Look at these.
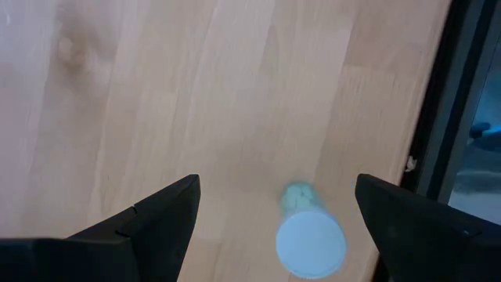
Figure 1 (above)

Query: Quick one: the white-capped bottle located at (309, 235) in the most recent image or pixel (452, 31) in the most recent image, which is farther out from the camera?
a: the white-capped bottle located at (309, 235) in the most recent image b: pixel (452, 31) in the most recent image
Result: b
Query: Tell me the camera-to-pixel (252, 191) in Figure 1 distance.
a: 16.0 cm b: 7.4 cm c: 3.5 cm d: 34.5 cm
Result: a
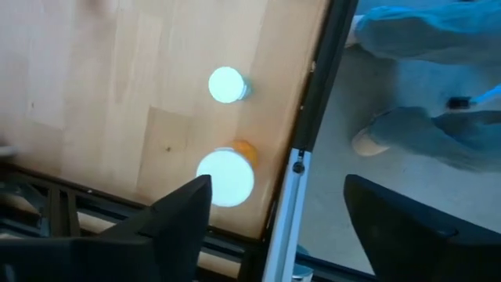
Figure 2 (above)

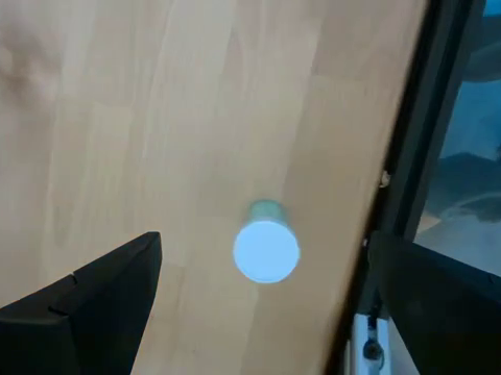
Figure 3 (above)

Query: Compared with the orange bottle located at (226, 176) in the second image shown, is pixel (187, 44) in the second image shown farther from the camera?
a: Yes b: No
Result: a
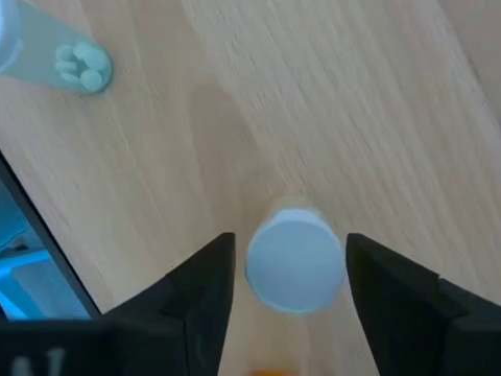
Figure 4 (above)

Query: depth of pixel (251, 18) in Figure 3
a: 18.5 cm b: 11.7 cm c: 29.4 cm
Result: a
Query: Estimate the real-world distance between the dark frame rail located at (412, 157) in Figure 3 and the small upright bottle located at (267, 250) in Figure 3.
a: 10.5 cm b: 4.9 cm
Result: a
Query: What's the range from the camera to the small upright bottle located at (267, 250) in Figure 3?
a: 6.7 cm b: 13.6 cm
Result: b
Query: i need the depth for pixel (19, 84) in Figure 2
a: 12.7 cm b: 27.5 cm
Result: b
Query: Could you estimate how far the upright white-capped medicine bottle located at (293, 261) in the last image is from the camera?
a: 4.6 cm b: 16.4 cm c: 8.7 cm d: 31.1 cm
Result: c
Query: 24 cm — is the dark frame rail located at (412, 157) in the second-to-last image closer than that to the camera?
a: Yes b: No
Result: a
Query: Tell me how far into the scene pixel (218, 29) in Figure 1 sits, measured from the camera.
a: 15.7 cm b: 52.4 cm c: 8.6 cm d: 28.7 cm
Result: a
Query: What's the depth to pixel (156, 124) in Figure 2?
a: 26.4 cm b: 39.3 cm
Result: a
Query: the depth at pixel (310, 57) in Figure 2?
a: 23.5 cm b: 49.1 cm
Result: a
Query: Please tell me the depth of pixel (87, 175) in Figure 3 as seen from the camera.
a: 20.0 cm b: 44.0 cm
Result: a
